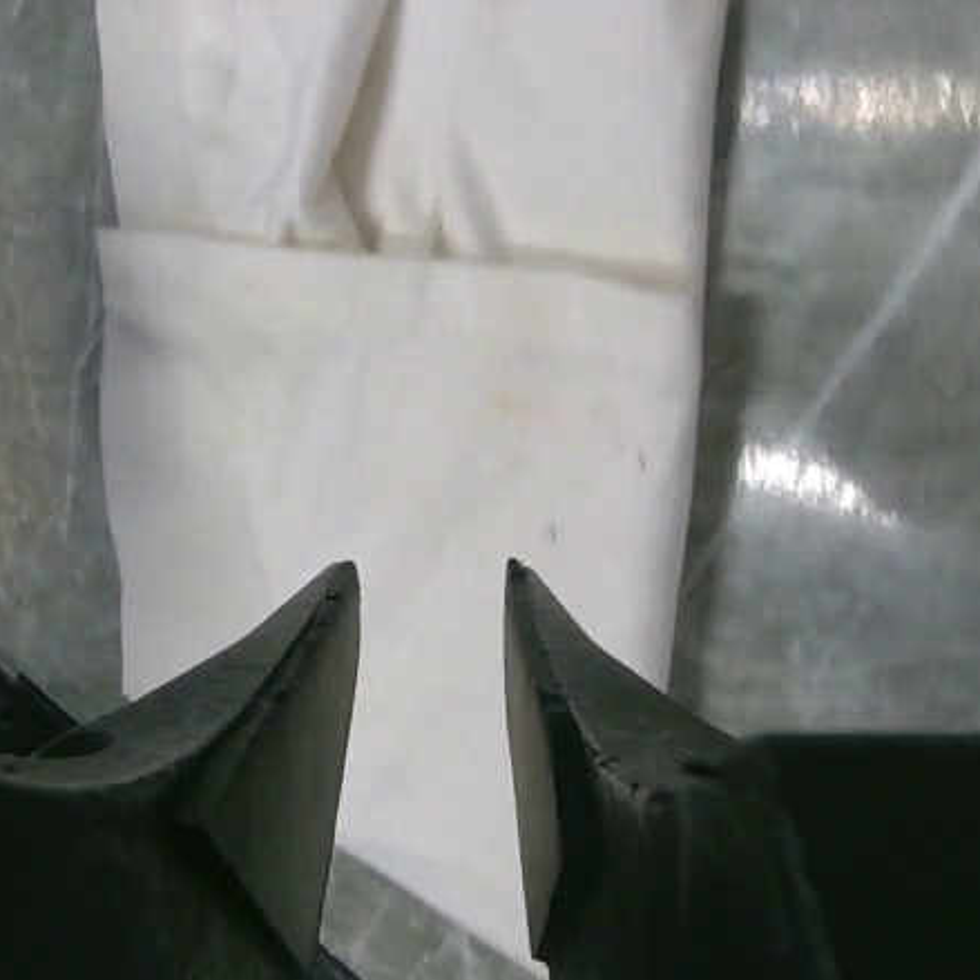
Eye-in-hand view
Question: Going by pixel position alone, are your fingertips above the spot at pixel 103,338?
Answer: no

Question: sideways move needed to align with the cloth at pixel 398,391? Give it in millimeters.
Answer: 12 millimeters left

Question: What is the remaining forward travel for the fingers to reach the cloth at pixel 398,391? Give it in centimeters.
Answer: about 9.0 centimeters

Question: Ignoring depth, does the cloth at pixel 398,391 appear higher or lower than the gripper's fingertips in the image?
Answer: higher

